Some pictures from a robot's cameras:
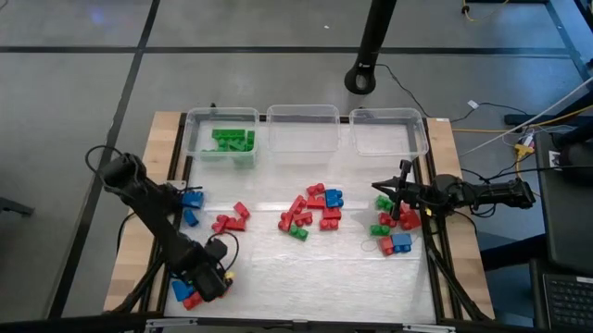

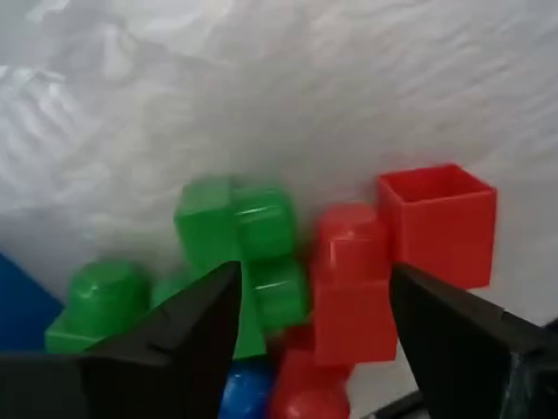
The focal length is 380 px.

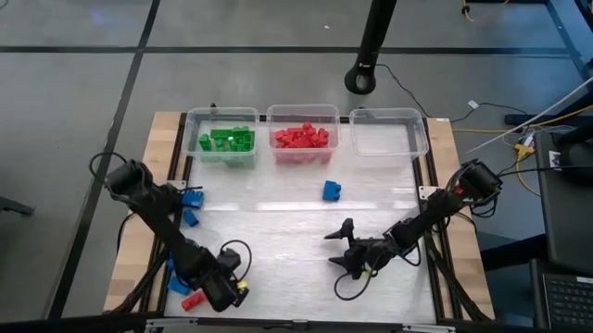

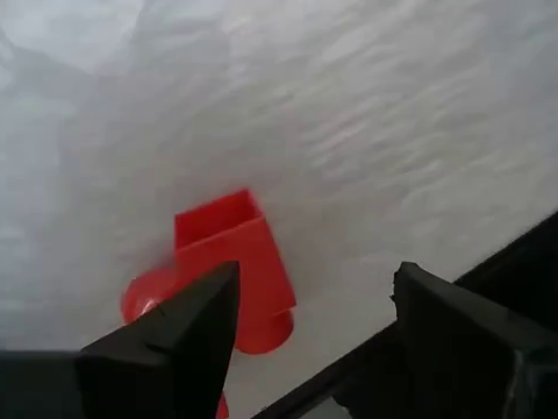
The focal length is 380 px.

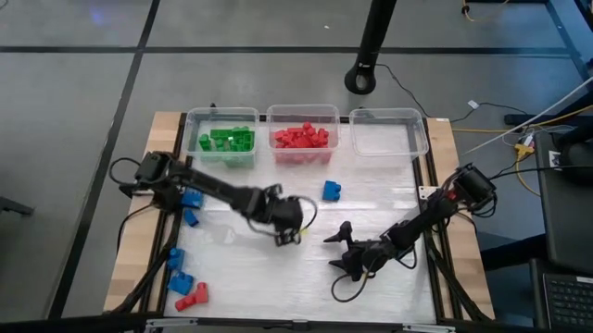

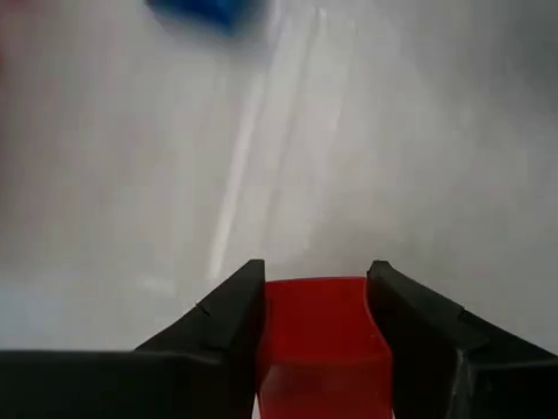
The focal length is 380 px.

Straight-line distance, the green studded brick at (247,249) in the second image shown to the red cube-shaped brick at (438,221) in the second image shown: 6.8cm.
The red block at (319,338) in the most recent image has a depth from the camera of 8.3cm.
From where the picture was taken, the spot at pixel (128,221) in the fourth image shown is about 13.8cm away.
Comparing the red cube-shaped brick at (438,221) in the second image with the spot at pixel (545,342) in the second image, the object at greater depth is the red cube-shaped brick at (438,221) in the second image.
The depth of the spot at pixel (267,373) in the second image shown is 16.4cm.
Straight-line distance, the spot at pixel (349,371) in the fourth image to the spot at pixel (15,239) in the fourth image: 16.4cm.
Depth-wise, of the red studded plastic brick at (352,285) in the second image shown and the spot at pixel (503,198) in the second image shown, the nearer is the red studded plastic brick at (352,285) in the second image shown.
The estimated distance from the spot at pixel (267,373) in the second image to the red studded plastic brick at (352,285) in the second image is 6.1cm.
